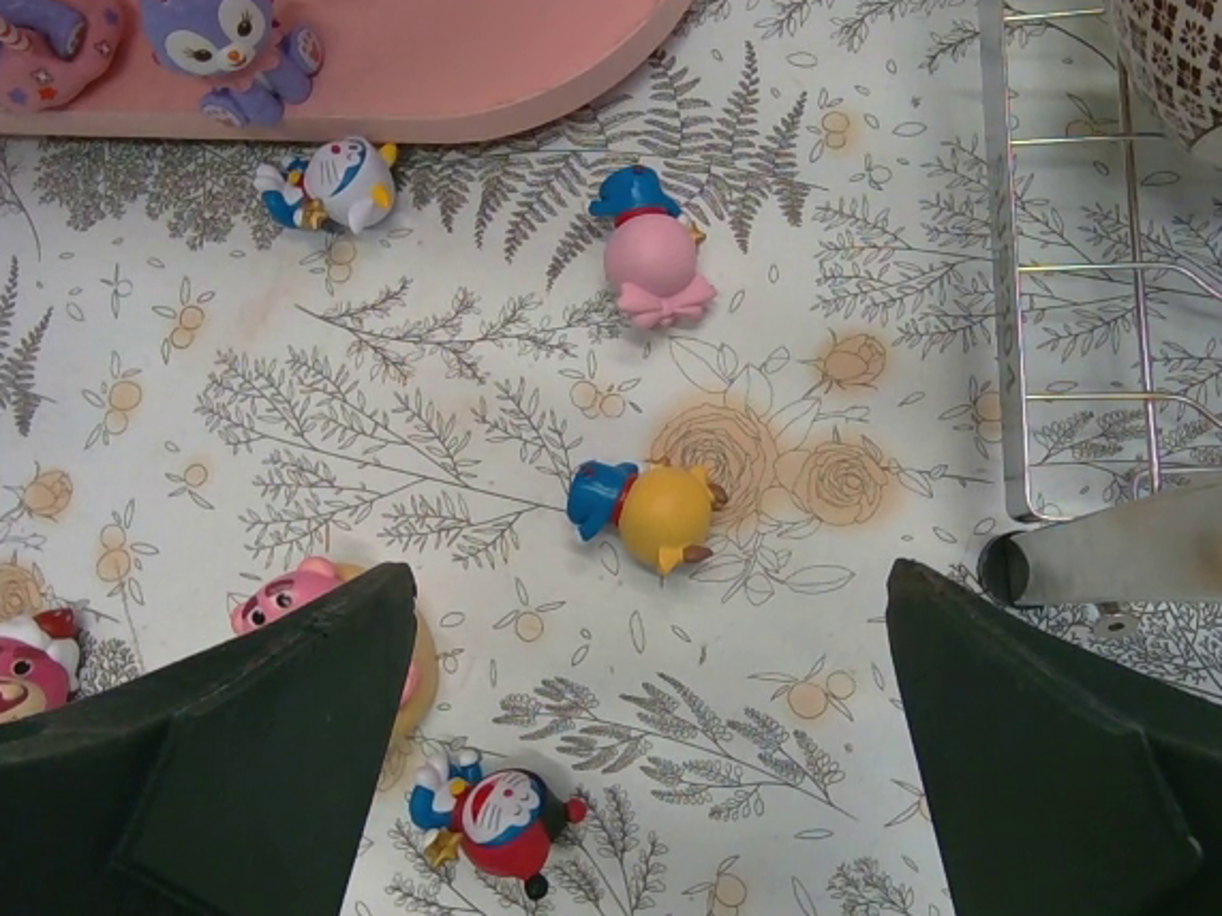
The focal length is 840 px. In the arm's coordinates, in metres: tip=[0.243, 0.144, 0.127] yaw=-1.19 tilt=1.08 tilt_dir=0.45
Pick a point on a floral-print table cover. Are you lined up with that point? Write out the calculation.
Floral-print table cover: at (217, 399)
Going straight down, the gripper lands at: (707, 609)
Error right in the image ≈ -0.173 m
Error up in the image ≈ 0.075 m
Image right, in the arm's axes = (cos(yaw), sin(yaw)) = (cos(-1.19), sin(-1.19)) = (0.372, -0.928)
Image up, in the arm's axes = (-sin(yaw), cos(yaw)) = (0.928, 0.372)
Move = error right · image right + error up · image up = -0.173 · (0.372, -0.928) + 0.075 · (0.928, 0.372) = (0.005, 0.188) m
Target = tip + move = (0.243, 0.144) + (0.005, 0.188) = (0.248, 0.332) m
Distance to move = √(0.005² + 0.188²) = 0.188 m
Lined up (within 0.02 m)? 0.188 ≥ 0.02, so no
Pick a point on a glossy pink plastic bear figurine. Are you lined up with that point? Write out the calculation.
Glossy pink plastic bear figurine: at (653, 277)
Going straight down, the gripper lands at: (707, 609)
Error right in the image ≈ -0.013 m
Error up in the image ≈ 0.100 m
Image right, in the arm's axes = (cos(yaw), sin(yaw)) = (cos(-1.19), sin(-1.19)) = (0.372, -0.928)
Image up, in the arm's axes = (-sin(yaw), cos(yaw)) = (0.928, 0.372)
Move = error right · image right + error up · image up = -0.013 · (0.372, -0.928) + 0.100 · (0.928, 0.372) = (0.088, 0.049) m
Target = tip + move = (0.243, 0.144) + (0.088, 0.049) = (0.331, 0.193) m
Distance to move = √(0.088² + 0.049²) = 0.101 m
Lined up (within 0.02 m)? 0.101 ≥ 0.02, so no
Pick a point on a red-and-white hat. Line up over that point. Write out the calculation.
Red-and-white hat: at (50, 630)
Going straight down, the gripper lands at: (707, 609)
Error right in the image ≈ -0.216 m
Error up in the image ≈ -0.007 m
Image right, in the arm's axes = (cos(yaw), sin(yaw)) = (cos(-1.19), sin(-1.19)) = (0.372, -0.928)
Image up, in the arm's axes = (-sin(yaw), cos(yaw)) = (0.928, 0.372)
Move = error right · image right + error up · image up = -0.216 · (0.372, -0.928) + (-0.007) · (0.928, 0.372) = (-0.087, 0.198) m
Target = tip + move = (0.243, 0.144) + (-0.087, 0.198) = (0.156, 0.342) m
Distance to move = √((-0.087)² + 0.198²) = 0.216 m
Lined up before the move (within 0.02 m)? 0.216 ≥ 0.02, so no
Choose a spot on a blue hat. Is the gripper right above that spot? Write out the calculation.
Blue hat: at (630, 187)
Going straight down, the gripper lands at: (707, 609)
Error right in the image ≈ -0.021 m
Error up in the image ≈ 0.131 m
Image right, in the arm's axes = (cos(yaw), sin(yaw)) = (cos(-1.19), sin(-1.19)) = (0.372, -0.928)
Image up, in the arm's axes = (-sin(yaw), cos(yaw)) = (0.928, 0.372)
Move = error right · image right + error up · image up = -0.021 · (0.372, -0.928) + 0.131 · (0.928, 0.372) = (0.114, 0.068) m
Target = tip + move = (0.243, 0.144) + (0.114, 0.068) = (0.357, 0.212) m
Distance to move = √(0.114² + 0.068²) = 0.133 m
Lined up (within 0.02 m)? 0.133 ≥ 0.02, so no
